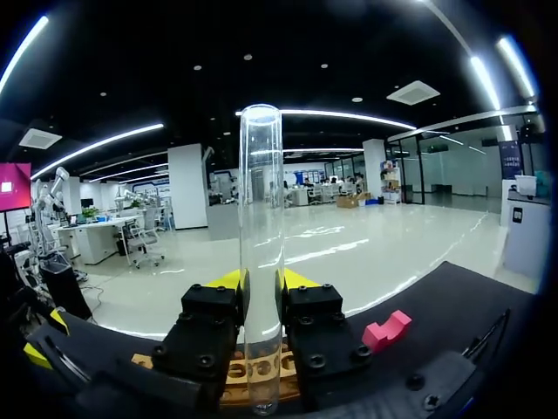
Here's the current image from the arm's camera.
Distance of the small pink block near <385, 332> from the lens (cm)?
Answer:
~19.2 cm
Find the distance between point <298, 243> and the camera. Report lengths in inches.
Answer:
~122.5 in
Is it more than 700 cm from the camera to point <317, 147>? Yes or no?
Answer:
No
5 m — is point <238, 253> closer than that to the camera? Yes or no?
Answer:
Yes
